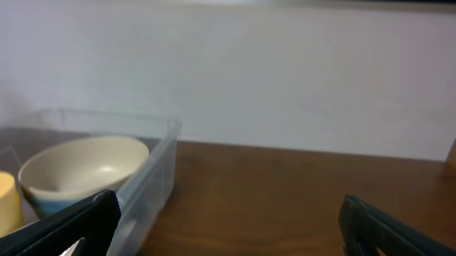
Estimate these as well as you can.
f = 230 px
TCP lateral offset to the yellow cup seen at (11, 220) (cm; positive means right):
-23.7
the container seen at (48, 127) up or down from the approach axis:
down
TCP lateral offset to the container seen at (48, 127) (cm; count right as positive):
-31.8
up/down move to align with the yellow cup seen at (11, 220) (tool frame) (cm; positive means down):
+12.8
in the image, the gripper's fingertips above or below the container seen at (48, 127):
below
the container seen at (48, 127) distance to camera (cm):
40.7
